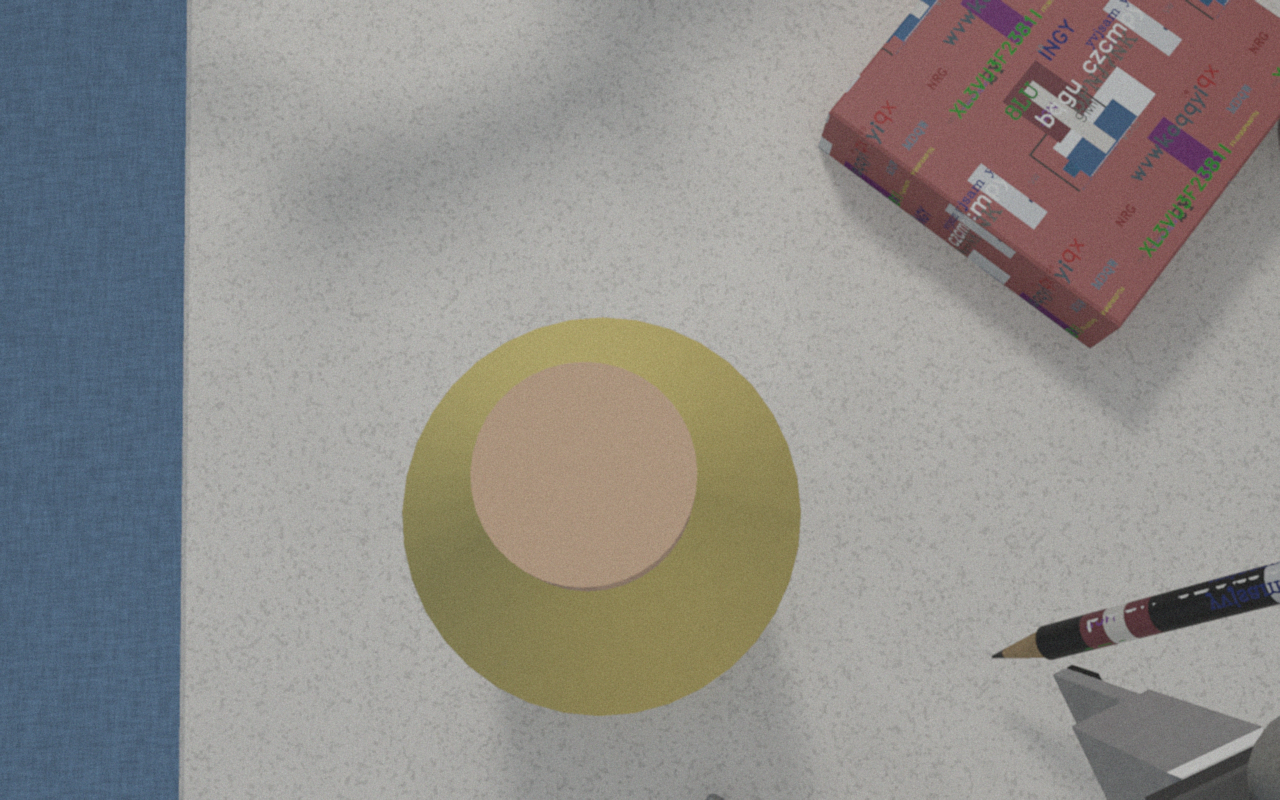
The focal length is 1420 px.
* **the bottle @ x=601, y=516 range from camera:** 18.6 centimetres.
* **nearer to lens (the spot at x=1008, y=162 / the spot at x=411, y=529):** The spot at x=411, y=529.
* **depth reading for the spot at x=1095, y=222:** 34.7 centimetres.
